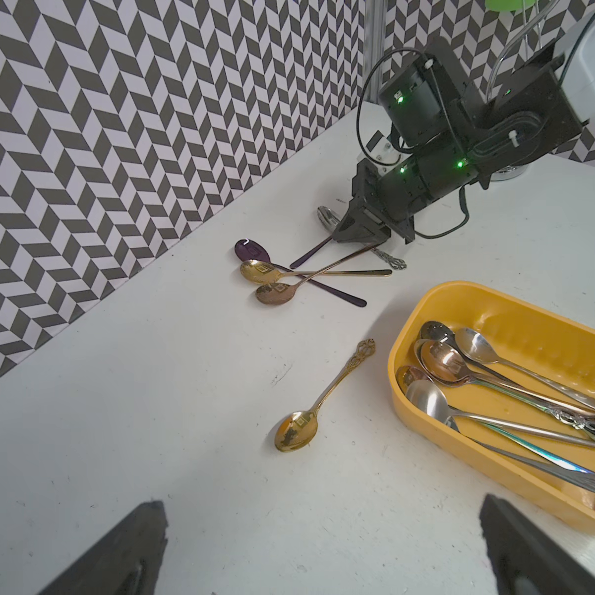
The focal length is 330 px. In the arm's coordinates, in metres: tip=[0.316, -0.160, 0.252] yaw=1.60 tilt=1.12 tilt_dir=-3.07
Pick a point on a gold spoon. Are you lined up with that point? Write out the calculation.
Gold spoon: pixel (298, 428)
Spot straight below the gripper: (326, 558)
Error right in the image ≈ -0.022 m
Error up in the image ≈ 0.102 m
Image right, in the arm's axes = (cos(yaw), sin(yaw)) = (cos(1.60), sin(1.60)) = (-0.029, 1.000)
Image up, in the arm's axes = (-sin(yaw), cos(yaw)) = (-1.000, -0.029)
Move = error right × image right + error up × image up = -0.022 × (-0.029, 1.000) + 0.102 × (-1.000, -0.029) = (-0.101, -0.025) m
New position = tip + move = (0.316, -0.160) + (-0.101, -0.025) = (0.215, -0.185) m
Distance to move = √((-0.101)² + (-0.025)²) = 0.104 m
Lined up (within 0.02 m)? 0.104 ≥ 0.02, so no
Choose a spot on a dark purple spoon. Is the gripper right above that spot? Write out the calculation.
Dark purple spoon: pixel (248, 251)
Spot straight below the gripper: (326, 558)
Error right in the image ≈ -0.094 m
Error up in the image ≈ 0.352 m
Image right, in the arm's axes = (cos(yaw), sin(yaw)) = (cos(1.60), sin(1.60)) = (-0.029, 1.000)
Image up, in the arm's axes = (-sin(yaw), cos(yaw)) = (-1.000, -0.029)
Move = error right × image right + error up × image up = -0.094 × (-0.029, 1.000) + 0.352 × (-1.000, -0.029) = (-0.349, -0.104) m
New position = tip + move = (0.316, -0.160) + (-0.349, -0.104) = (-0.033, -0.264) m
Distance to move = √((-0.349)² + (-0.104)²) = 0.364 m
Lined up (within 0.02 m)? 0.364 ≥ 0.02, so no
